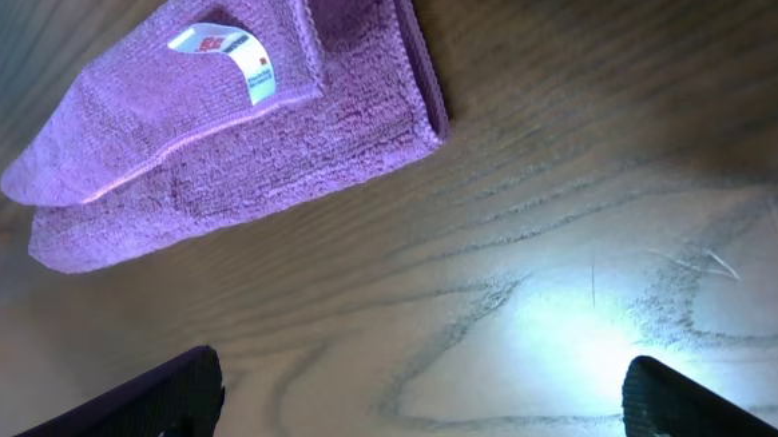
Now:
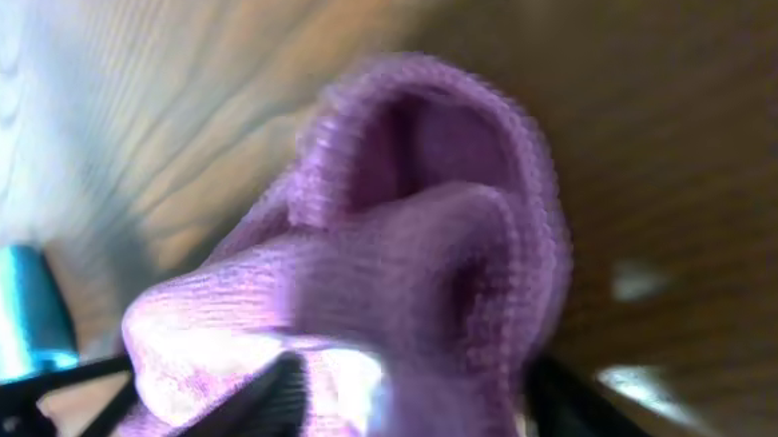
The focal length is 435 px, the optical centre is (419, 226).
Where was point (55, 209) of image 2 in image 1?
out of view
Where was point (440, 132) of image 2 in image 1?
out of view
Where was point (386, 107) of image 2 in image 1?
out of view
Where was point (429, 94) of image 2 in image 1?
out of view
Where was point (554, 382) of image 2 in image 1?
on the gripper
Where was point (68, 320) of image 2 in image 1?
out of view
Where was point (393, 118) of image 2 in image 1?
out of view
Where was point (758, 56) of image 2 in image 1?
out of view
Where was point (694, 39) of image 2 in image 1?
out of view
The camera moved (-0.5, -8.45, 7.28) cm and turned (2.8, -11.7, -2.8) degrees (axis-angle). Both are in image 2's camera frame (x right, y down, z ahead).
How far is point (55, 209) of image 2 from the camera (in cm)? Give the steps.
Match in image 1: out of view, so can't triangulate
Depth: about 36.1 cm
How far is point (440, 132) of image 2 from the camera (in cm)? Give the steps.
Match in image 1: out of view, so can't triangulate
Depth: about 9.3 cm
